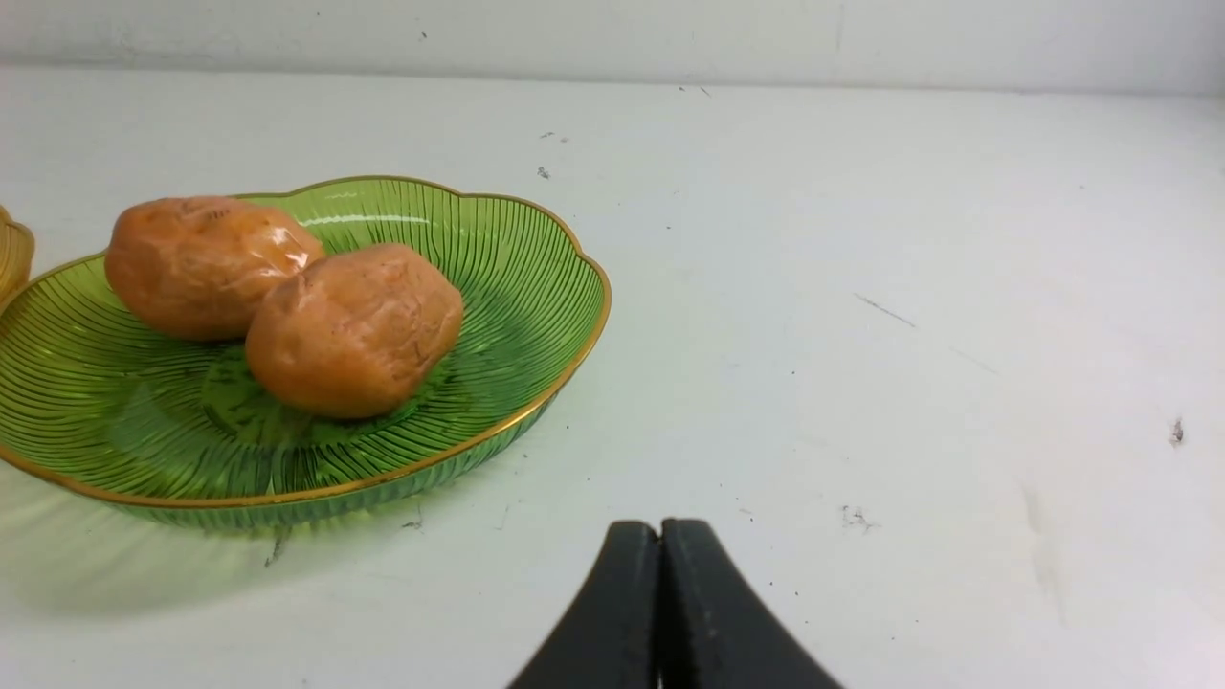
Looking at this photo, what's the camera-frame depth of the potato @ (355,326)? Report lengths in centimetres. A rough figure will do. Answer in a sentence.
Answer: The camera sees the potato @ (355,326) at a depth of 33 centimetres.
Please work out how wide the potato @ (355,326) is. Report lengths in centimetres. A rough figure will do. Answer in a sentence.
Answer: The physical width of the potato @ (355,326) comes out to 6 centimetres.
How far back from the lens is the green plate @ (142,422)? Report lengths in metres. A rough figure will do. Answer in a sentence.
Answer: Looking through the camera, the green plate @ (142,422) is about 0.36 metres away.
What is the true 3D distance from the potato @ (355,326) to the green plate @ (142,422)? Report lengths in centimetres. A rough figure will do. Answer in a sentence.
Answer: A straight line from the potato @ (355,326) to the green plate @ (142,422) would be 11 centimetres long.
